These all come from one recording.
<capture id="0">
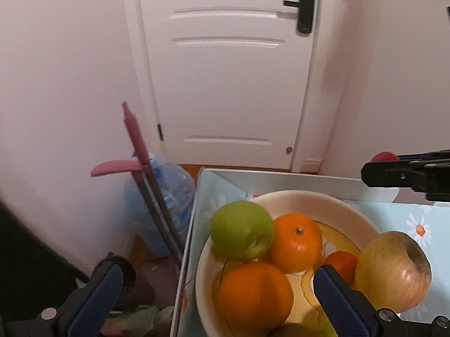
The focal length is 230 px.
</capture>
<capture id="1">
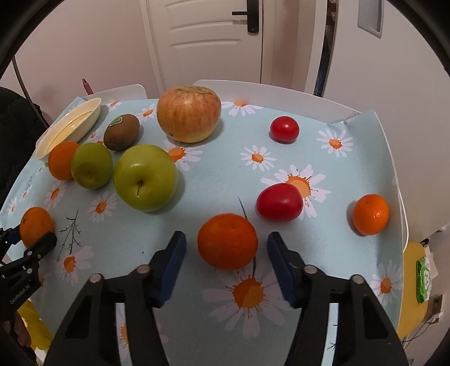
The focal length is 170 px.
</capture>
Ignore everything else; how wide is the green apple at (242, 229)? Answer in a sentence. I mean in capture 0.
Measured across, the green apple at (242, 229) comes to 5.3 cm.
